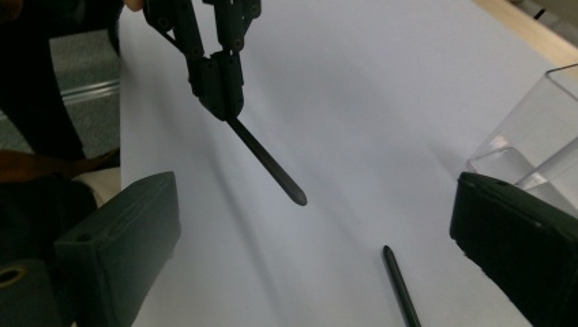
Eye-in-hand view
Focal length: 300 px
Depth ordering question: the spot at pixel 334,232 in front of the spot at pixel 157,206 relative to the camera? no
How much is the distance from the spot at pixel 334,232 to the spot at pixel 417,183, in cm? 8.9
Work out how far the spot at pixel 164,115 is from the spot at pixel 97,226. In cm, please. 25.9
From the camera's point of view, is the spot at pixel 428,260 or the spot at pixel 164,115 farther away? spot at pixel 164,115
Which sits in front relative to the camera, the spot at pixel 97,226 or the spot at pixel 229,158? spot at pixel 97,226
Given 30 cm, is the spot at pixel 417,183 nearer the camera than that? yes
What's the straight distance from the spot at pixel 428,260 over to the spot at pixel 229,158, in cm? 18.2
